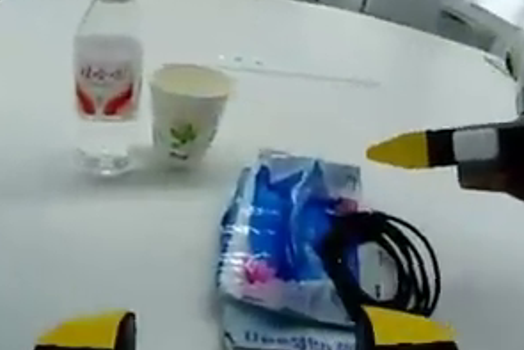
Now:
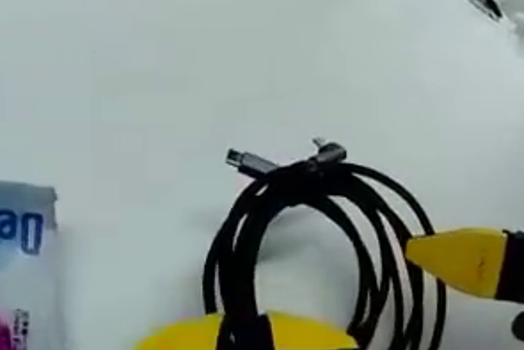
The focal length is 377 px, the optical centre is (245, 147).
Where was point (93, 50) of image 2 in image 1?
[329, 126]
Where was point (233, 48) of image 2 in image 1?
[389, 129]
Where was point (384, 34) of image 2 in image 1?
[463, 121]
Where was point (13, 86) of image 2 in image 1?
[301, 137]
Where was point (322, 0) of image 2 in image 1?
[424, 103]
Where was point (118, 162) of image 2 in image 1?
[361, 170]
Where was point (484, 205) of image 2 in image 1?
out of view
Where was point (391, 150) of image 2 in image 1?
hidden
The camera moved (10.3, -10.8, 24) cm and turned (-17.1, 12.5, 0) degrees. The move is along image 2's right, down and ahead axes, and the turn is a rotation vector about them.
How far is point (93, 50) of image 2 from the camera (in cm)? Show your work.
Same point in image 1: (329, 126)
Lens distortion: too large to triangulate
Depth ~ 22.3 cm
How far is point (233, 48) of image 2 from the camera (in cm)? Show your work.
Same point in image 1: (389, 129)
Lens distortion: too large to triangulate
Depth ~ 28.0 cm
